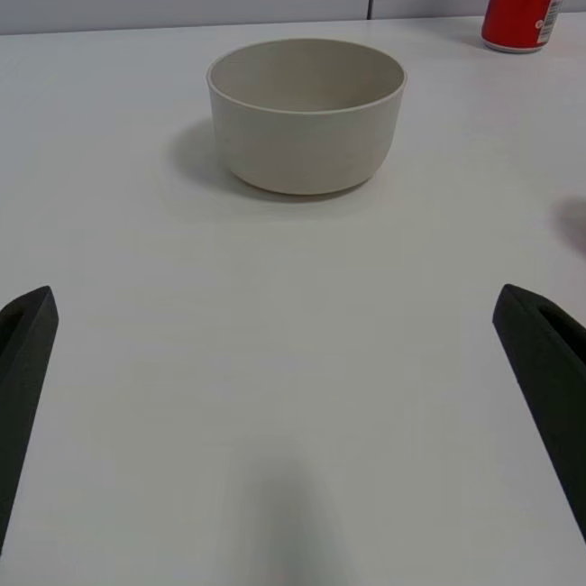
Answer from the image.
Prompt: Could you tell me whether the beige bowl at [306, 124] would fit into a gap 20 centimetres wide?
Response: yep

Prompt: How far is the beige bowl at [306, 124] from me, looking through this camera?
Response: It's 28.5 centimetres away.

